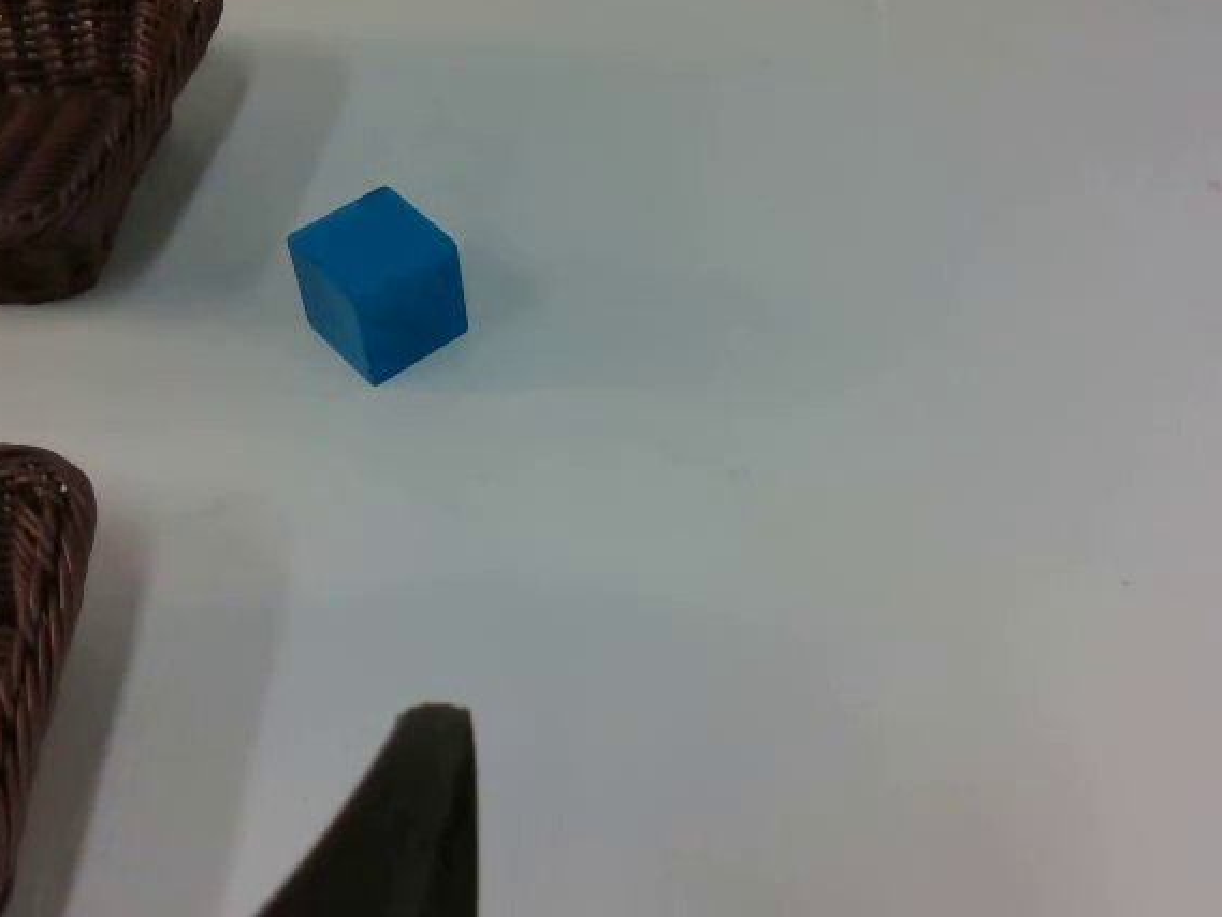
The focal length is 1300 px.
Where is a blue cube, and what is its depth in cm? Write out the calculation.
Location: (379, 282)
Opposite edges: (340, 209), (426, 358)
Size in the image = √((426 − 340)² + (358 − 209)²) = 172 px
True size ≈ 6.8 cm
Depth = focal length × true size / size in the image = 1300 × 6.8 / 172 = 51.4 cm
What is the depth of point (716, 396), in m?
0.513
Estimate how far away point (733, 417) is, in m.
0.505
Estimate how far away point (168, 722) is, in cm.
43.4
